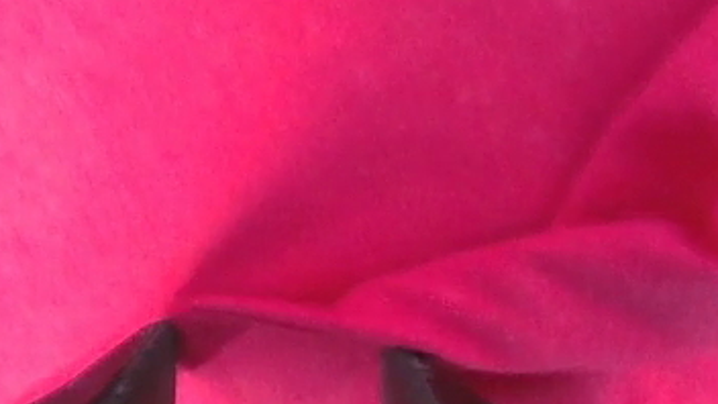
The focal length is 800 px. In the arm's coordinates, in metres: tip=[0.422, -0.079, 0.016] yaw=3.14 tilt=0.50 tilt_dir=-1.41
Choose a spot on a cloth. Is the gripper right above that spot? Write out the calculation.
Cloth: pixel (525, 68)
Spot straight below the gripper: (276, 338)
Gap right in the image ≈ 0.041 m
Gap up in the image ≈ 0.050 m
Image right, in the arm's axes = (cos(yaw), sin(yaw)) = (cos(3.14), sin(3.14)) = (-1.000, 0.002)
Image up, in the arm's axes = (-sin(yaw), cos(yaw)) = (-0.002, -1.000)
Move = gap right × image right + gap up × image up = 0.041 × (-1.000, 0.002) + 0.050 × (-0.002, -1.000) = (-0.041, -0.050) m
Target = tip + move = (0.422, -0.079) + (-0.041, -0.050) = (0.381, -0.129) m
Distance to move = √((-0.041)² + (-0.050)²) = 0.065 m
Lined up (within 0.02 m)? 0.065 ≥ 0.02, so no
